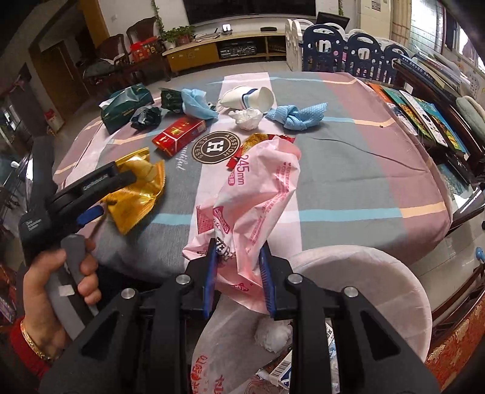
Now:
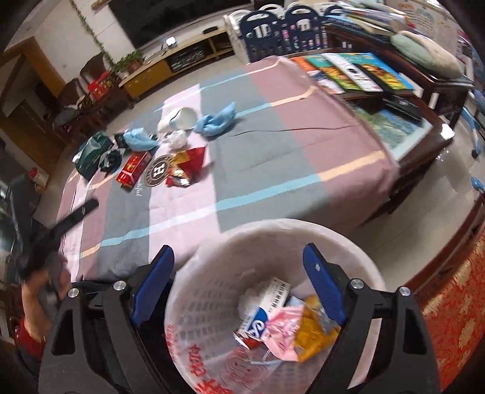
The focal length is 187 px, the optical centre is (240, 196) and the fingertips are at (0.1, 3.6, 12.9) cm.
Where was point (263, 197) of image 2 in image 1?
[350, 218]
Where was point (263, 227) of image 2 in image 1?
[356, 254]
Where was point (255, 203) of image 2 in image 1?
[342, 223]
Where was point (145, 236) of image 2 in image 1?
[184, 226]
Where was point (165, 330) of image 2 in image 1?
[194, 361]
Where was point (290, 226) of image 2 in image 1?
[380, 259]
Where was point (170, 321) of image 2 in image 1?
[205, 351]
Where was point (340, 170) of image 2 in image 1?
[417, 211]
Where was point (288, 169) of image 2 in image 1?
[373, 195]
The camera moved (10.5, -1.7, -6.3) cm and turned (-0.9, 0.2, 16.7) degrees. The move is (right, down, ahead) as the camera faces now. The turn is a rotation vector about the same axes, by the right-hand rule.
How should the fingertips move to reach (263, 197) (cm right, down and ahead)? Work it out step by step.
In image 1: (350, 218)
Lens distortion: too large to triangulate
Estimated depth ≈ 26.2 cm
Right of the camera = (x - centre x) × depth / focal length = (263 - 240) × 26.2 / 187 = 3.2 cm
Down from the camera = (y - centre y) × depth / focal length = (197 - 196) × 26.2 / 187 = 0.1 cm
Offset = (right, down, depth) - fingertips = (3.2, 0.1, 26.2) - (0.1, 3.6, 12.9) = (3.1, -3.5, 13.3) cm
If I closed now, would that point be between the fingertips? no
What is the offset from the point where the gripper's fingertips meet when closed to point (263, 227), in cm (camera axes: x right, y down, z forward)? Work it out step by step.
In image 1: (356, 254)
Lens distortion: too large to triangulate
Estimated depth ≈ 23.0 cm
Right of the camera = (x - centre x) × depth / focal length = (263 - 240) × 23.0 / 187 = 2.8 cm
Down from the camera = (y - centre y) × depth / focal length = (227 - 196) × 23.0 / 187 = 3.8 cm
Offset = (right, down, depth) - fingertips = (2.8, 3.8, 23.0) - (0.1, 3.6, 12.9) = (2.7, 0.2, 10.1) cm
If I closed now, would that point be between the fingertips? no
